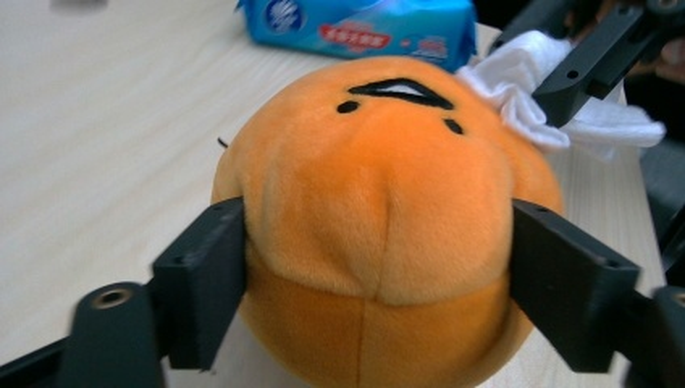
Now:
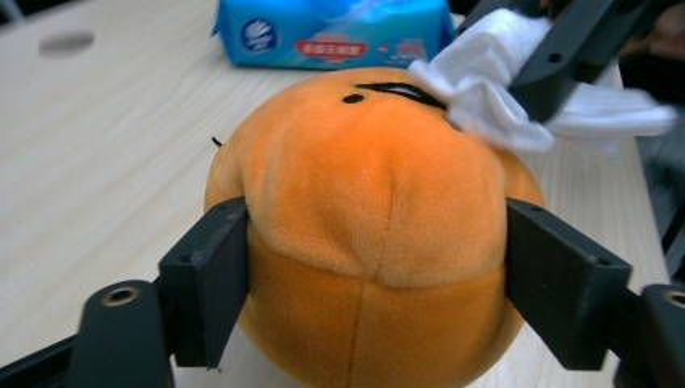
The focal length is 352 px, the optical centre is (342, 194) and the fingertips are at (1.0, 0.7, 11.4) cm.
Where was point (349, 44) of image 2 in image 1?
[373, 34]
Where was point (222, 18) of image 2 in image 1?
out of view
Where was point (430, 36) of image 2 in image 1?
[452, 36]
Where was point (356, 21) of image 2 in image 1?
[382, 12]
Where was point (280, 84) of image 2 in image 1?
[298, 68]
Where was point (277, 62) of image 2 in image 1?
[298, 44]
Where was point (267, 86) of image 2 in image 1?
[287, 66]
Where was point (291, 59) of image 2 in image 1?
[313, 42]
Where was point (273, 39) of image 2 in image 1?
[298, 20]
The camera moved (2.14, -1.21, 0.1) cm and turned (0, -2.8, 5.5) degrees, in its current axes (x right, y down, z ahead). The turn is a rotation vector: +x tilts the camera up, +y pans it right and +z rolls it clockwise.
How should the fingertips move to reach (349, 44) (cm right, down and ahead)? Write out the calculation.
Match in image 1: (373, 34)
Lens distortion: small
Without the rotation = (373, 34) rotated by (0, 2.8, -5.5) degrees = (375, 30)
Disparity in x = 375 − 349 = 26 px
Pixels from centre = 375 − 342 = 33 px
Depth = (focal length × move right − pixels from centre × move ahead) / disparity = (352 × 2.14 − 33 × 0.1) / 26 = (753.28 − 3.3) / 26 = 749.98 / 26 = 28.8 cm
Right of the camera = (x − centre x) × depth / focal length = (349 − 342) × 28.8 / 352 = 0.6 cm
Down from the camera = (y − centre y) × depth / focal length = (44 − 194) × 28.8 / 352 = -12.3 cm
From the fingertips = (right, down, depth) − fingertips = (0.6, -12.3, 28.8) − (1.0, 0.7, 11.4) = (-0.4, -13.0, 17.4) cm
Between the fingers? no
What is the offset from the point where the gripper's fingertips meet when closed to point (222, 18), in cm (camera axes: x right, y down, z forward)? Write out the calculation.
Match in image 1: out of view, so can't triangulate
Depth ≈ 29.0 cm
Right of the camera ≈ -10.0 cm
Down from the camera ≈ -14.6 cm
From the fingertips = (right, down, depth) − fingertips = (-10.0, -14.6, 29.0) − (1.0, 0.7, 11.4) = (-11.0, -15.3, 17.6) cm
Between the fingers? no
